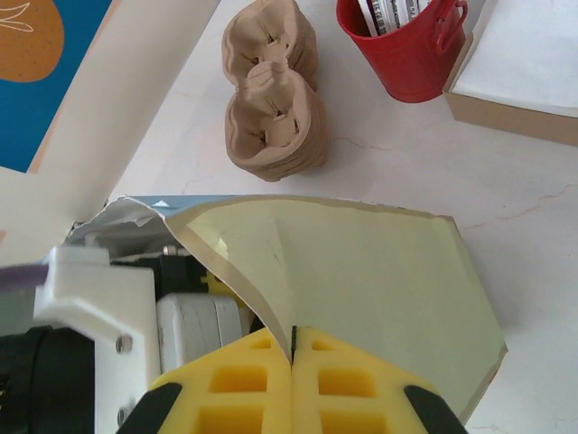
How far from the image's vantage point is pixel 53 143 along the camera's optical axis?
67.0 centimetres

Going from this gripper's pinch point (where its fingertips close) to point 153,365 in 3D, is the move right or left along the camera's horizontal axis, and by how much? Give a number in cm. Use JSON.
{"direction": "left", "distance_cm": 4.0}

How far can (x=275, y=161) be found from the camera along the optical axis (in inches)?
14.46

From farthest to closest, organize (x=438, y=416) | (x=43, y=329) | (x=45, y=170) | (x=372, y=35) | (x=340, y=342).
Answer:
(x=45, y=170) > (x=372, y=35) > (x=43, y=329) > (x=340, y=342) > (x=438, y=416)

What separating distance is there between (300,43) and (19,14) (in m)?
0.479

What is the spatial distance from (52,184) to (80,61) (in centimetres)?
24.8

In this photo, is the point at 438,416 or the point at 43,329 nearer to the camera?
the point at 438,416

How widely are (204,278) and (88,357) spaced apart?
0.078 metres

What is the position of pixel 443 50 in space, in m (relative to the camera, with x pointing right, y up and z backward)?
(0.136, 0.145, -0.307)

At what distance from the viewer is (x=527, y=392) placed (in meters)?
0.274

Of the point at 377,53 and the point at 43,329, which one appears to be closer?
the point at 43,329

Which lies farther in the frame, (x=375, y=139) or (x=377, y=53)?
(x=375, y=139)

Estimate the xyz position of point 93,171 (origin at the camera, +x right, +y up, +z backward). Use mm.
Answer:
(-412, 97, -749)

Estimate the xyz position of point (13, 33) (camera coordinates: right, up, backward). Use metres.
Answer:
(-0.433, 0.291, -0.558)

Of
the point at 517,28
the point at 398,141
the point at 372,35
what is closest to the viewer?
the point at 517,28

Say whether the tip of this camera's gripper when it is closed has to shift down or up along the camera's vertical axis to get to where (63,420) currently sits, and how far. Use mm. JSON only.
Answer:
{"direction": "down", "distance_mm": 48}

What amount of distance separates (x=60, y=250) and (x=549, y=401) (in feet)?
1.103

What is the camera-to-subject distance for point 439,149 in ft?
1.176

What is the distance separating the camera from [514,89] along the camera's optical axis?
286 mm

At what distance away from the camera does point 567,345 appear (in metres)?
0.267

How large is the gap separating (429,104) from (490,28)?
85 millimetres

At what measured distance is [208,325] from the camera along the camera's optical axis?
0.110 meters

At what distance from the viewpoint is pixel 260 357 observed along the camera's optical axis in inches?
2.89

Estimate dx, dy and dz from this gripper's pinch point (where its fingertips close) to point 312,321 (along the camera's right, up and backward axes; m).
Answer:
(0.006, 0.001, -0.016)

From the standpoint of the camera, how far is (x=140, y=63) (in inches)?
27.72

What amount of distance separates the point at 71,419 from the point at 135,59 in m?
0.711

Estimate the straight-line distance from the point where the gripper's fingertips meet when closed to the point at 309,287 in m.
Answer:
0.024
